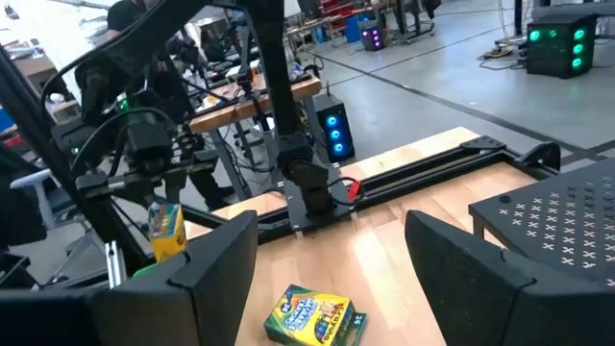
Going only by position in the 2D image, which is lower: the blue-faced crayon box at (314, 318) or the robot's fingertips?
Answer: In the 2D image, the blue-faced crayon box at (314, 318) appears lower than the robot's fingertips.
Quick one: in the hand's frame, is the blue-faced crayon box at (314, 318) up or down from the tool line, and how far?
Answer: The gripper should go 10.0 inches down.
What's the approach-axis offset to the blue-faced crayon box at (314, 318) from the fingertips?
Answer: About 8.0 inches along the axis.
